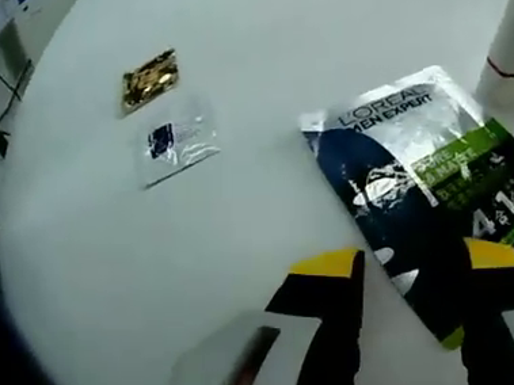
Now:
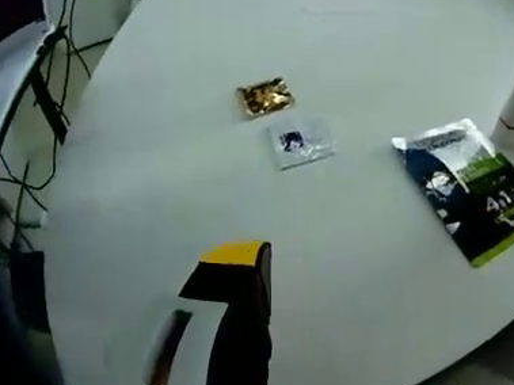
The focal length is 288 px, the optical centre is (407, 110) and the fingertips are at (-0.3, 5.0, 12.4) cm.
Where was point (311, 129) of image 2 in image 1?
[190, 117]
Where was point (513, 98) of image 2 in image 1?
[507, 26]
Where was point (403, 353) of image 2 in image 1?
out of view
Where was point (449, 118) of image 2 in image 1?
[407, 71]
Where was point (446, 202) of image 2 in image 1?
[392, 230]
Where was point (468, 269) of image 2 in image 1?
[436, 354]
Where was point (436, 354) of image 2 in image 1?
out of view
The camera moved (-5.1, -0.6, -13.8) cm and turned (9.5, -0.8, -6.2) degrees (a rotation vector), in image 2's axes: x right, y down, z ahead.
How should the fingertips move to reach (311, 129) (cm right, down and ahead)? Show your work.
In image 1: (190, 117)
Lens distortion: too large to triangulate
Depth ≈ 30.0 cm
Right of the camera ≈ -10.4 cm
Down from the camera ≈ 2.1 cm
Offset = (right, down, depth) - fingertips = (-10.4, 2.1, 30.0) - (-0.3, 5.0, 12.4) = (-10.1, -2.9, 17.6) cm
Between the fingers? no
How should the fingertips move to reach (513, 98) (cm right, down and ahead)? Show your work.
In image 1: (507, 26)
Lens distortion: too large to triangulate
Depth ≈ 31.0 cm
Right of the camera ≈ 12.0 cm
Down from the camera ≈ -1.4 cm
Offset = (right, down, depth) - fingertips = (12.0, -1.4, 31.0) - (-0.3, 5.0, 12.4) = (12.3, -6.4, 18.6) cm
Between the fingers? no
